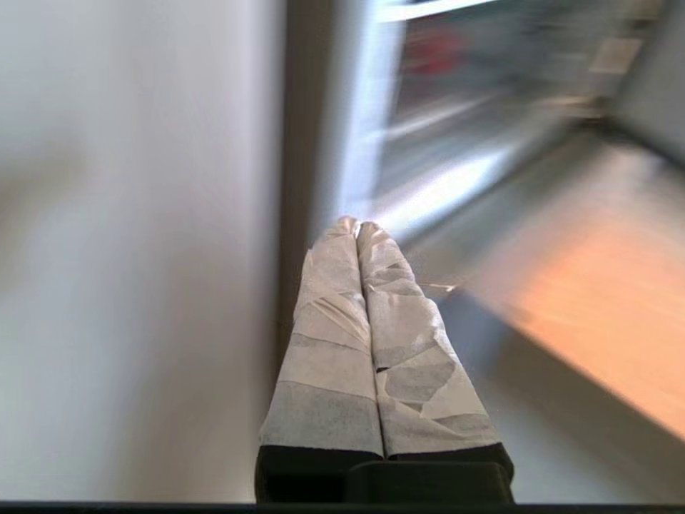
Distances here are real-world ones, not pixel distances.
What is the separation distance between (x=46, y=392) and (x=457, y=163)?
424mm

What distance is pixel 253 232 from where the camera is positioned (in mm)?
308

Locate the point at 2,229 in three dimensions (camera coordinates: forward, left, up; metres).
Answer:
(0.188, 0.143, 0.012)

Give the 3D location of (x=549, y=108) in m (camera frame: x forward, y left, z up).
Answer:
(0.648, -0.276, 0.200)

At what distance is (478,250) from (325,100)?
27.1 cm

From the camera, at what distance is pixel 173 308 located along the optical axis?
29.2 cm

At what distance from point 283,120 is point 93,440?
0.242m

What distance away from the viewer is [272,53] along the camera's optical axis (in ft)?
0.787

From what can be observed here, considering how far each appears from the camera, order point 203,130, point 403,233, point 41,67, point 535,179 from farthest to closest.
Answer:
point 535,179 → point 403,233 → point 203,130 → point 41,67

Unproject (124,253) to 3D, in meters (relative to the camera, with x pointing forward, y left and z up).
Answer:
(0.240, 0.115, 0.002)

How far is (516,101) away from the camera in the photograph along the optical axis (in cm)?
59.8

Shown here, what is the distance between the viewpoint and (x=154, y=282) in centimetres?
26.7

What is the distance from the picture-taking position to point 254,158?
10.70 inches

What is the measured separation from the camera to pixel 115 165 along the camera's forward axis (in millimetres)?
210

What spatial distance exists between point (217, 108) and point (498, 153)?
42.6cm

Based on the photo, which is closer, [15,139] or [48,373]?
[15,139]

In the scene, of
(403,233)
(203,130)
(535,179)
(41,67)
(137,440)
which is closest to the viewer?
(41,67)

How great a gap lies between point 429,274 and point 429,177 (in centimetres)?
10.1

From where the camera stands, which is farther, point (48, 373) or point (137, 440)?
point (137, 440)

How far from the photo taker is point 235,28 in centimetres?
21.4

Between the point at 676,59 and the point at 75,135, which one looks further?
the point at 676,59

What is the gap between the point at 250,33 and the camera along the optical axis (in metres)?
0.223

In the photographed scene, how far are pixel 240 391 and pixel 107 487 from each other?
0.127 meters
